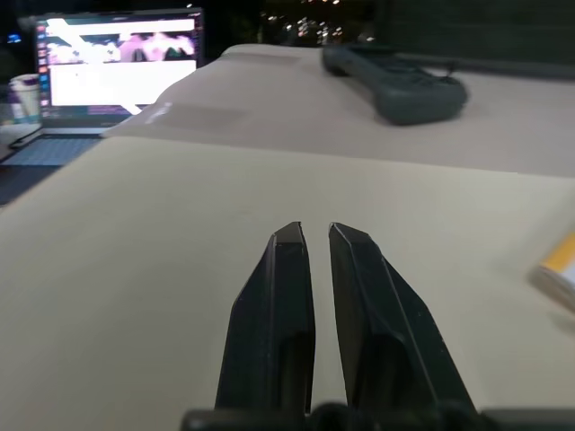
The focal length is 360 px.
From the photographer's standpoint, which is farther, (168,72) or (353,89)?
(168,72)

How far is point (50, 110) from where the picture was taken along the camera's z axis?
2.251 feet

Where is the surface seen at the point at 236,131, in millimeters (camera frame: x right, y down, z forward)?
(-39, -68, 282)

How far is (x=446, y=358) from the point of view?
0.061 m

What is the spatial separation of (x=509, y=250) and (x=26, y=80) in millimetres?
937

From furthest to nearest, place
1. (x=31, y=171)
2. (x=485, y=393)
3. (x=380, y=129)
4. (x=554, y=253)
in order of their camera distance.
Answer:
(x=31, y=171), (x=380, y=129), (x=554, y=253), (x=485, y=393)

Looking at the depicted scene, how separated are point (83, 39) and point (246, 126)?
57.3 centimetres

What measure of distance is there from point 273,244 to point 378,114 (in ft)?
0.826

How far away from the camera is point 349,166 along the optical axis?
0.761 feet

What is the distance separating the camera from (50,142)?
0.633 m

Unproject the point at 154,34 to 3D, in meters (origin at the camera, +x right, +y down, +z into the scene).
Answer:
(-0.241, -0.335, 0.646)

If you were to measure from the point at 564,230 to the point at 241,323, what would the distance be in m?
0.182

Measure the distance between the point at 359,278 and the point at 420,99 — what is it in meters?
0.245

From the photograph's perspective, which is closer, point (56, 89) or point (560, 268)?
point (560, 268)

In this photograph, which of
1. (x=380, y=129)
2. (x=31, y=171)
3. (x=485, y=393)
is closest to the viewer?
(x=485, y=393)

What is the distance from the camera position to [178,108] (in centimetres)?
33.3

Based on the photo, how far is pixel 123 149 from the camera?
268 millimetres

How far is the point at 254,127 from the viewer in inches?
11.37

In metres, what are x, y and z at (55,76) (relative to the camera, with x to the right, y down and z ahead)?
(-0.447, -0.271, 0.678)

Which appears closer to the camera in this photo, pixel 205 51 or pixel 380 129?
pixel 380 129

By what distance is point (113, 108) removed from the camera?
67.6cm

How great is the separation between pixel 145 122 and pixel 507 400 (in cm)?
30.9

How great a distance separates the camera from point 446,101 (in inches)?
10.88
